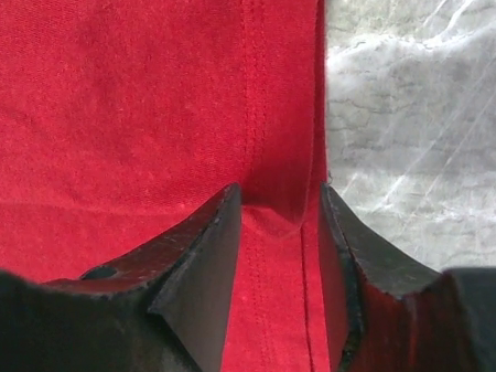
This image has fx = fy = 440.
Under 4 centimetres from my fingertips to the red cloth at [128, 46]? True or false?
false
